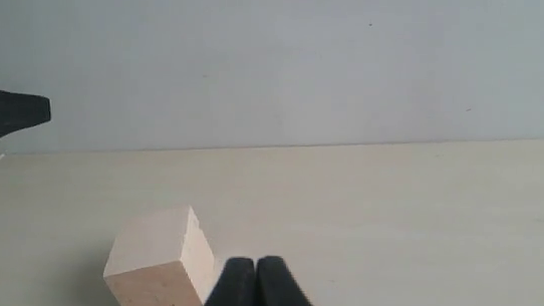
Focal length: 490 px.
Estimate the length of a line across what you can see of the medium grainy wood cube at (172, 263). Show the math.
Real size ≈ 11.2 cm
Opposite edges: (111, 291), (209, 248)
Size in the image = √((209 - 111)² + (291 - 248)²) = 107 px
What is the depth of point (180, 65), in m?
0.702
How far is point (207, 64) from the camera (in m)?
0.685
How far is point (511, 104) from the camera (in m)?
0.570
